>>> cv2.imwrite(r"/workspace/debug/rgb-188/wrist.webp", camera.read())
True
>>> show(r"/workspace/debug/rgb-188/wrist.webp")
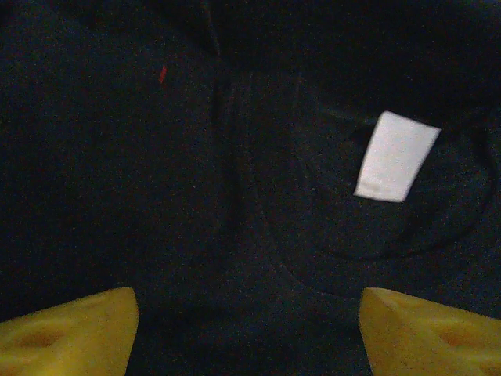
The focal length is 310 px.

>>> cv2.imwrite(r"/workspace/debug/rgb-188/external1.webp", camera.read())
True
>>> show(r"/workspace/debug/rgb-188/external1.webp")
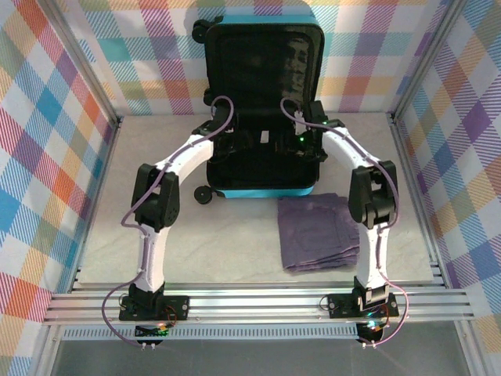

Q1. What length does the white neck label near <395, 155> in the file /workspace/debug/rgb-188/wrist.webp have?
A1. 47mm

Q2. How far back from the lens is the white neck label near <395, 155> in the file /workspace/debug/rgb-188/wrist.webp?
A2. 171mm

